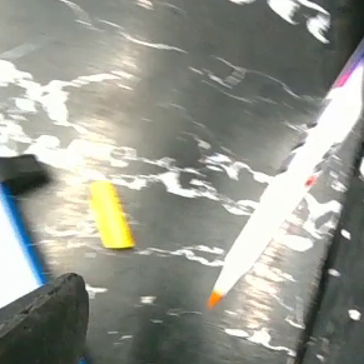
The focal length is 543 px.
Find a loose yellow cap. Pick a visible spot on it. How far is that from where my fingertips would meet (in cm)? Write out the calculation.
Where the fingertips would meet: at (237, 285), depth ~ 14.9 cm
Loose yellow cap: at (113, 216), depth ~ 31.9 cm
Ahead = object depth - fingertip depth = 31.9 - 14.9 = 17.0 cm
Right of the fingertips ~ -7.6 cm
Down from the fingertips ~ -2.0 cm
Straight-line distance = sqrt(ahead**2 + right**2 + down**2) = sqrt(17.0**2 + (-7.6)**2 + (-2.0)**2) = 18.7 cm
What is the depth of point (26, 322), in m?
0.11
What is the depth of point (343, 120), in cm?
14.0
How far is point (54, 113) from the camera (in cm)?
32.7
